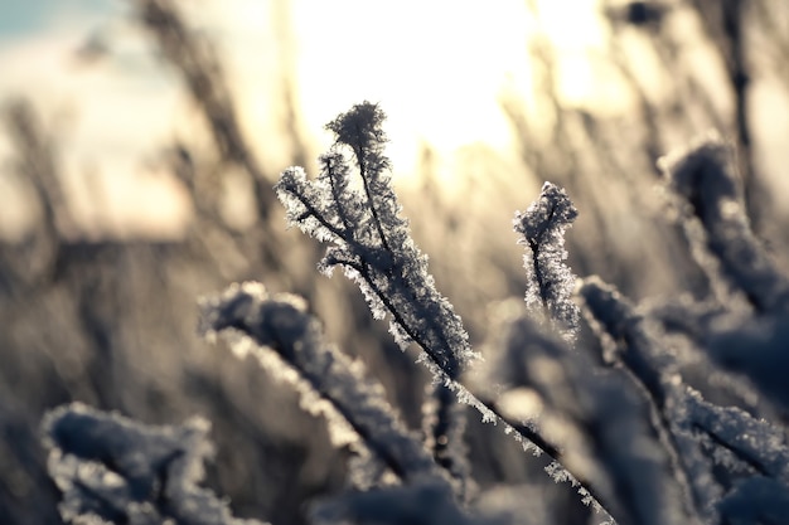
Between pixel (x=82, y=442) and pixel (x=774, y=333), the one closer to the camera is pixel (x=774, y=333).
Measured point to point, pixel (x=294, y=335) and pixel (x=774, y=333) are 10.7 centimetres apart.
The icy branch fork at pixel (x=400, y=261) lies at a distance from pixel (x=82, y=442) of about 7.9 centimetres.
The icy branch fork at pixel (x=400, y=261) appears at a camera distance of 25.4 centimetres.
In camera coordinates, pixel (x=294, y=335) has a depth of 27.6 centimetres.
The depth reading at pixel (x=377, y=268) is 25.4 centimetres.
